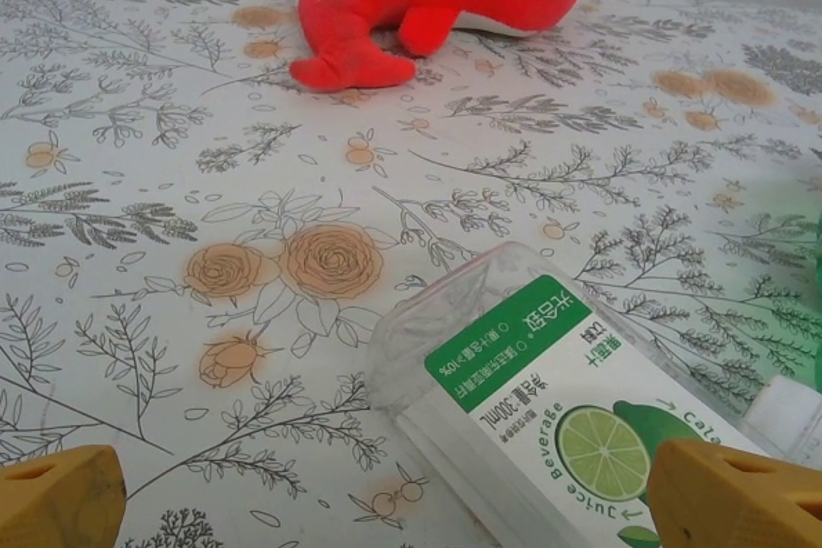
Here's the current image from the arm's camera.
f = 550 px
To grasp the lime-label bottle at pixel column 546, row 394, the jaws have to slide right.
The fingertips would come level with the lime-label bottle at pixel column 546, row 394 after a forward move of 4 centimeters.
